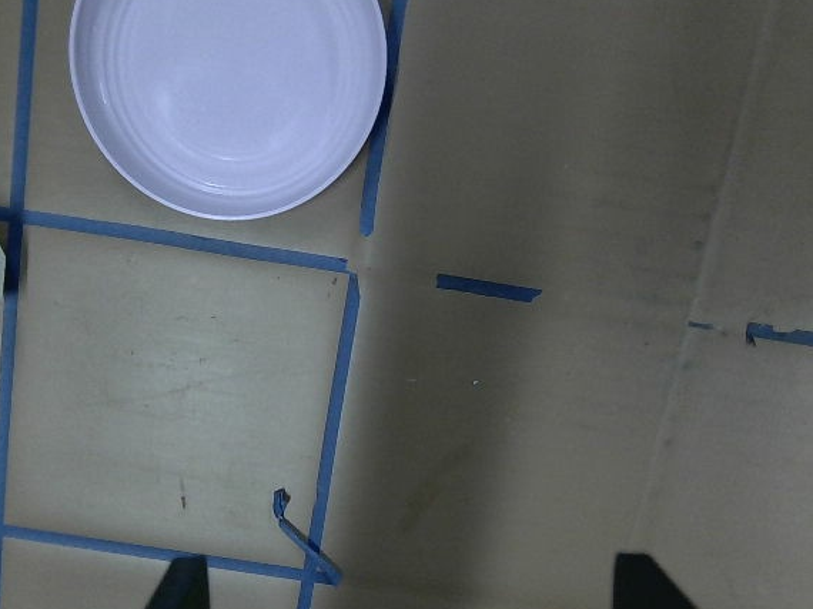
end-effector offset to the plate seen at column 227, row 94	Left 10.2 cm, up 17.9 cm and forward 29.5 cm.
